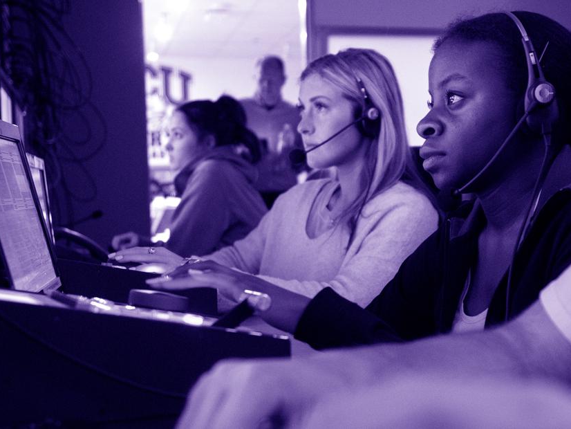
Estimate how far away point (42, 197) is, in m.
1.579
